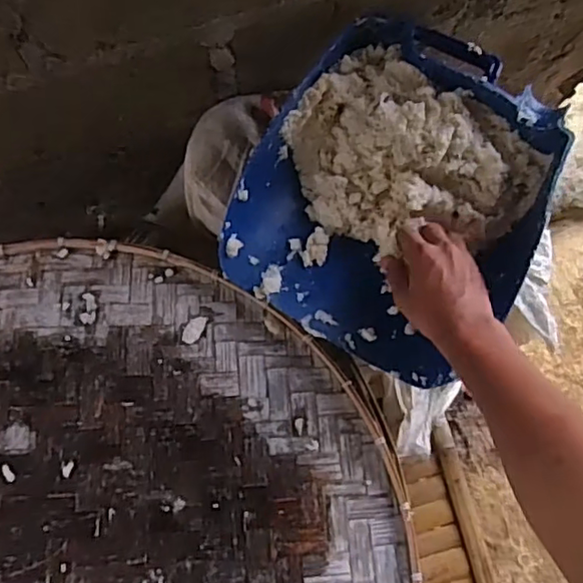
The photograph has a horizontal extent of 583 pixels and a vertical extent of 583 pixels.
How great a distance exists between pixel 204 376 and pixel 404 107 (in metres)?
0.361

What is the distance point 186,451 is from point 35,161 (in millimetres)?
441

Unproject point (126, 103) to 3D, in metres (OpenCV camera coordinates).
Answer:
(-0.191, -0.218, 0.687)

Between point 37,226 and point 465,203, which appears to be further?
point 37,226

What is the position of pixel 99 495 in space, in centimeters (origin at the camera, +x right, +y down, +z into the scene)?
(-19.4, 20.5, 63.2)

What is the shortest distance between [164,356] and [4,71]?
329mm

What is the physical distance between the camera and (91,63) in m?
0.596

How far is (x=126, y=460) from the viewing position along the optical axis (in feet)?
2.096

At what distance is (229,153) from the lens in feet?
2.319

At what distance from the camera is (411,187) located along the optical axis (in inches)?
24.95

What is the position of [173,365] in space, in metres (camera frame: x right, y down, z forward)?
(-0.128, 0.079, 0.666)

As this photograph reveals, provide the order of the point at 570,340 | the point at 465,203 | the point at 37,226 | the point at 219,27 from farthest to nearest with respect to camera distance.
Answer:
the point at 570,340 > the point at 37,226 > the point at 465,203 > the point at 219,27

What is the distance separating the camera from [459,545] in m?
0.842

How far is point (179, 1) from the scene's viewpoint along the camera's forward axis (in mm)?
551

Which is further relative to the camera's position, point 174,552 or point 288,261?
point 288,261

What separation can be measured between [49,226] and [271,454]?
487mm

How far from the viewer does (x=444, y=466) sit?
871 mm

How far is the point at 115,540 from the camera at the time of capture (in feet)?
2.033

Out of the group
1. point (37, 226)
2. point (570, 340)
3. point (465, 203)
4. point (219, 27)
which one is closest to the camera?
point (219, 27)

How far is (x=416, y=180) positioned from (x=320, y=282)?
15.4cm

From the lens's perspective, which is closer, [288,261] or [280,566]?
[280,566]

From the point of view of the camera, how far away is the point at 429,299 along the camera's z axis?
0.560 meters

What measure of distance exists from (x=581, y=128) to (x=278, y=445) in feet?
3.330
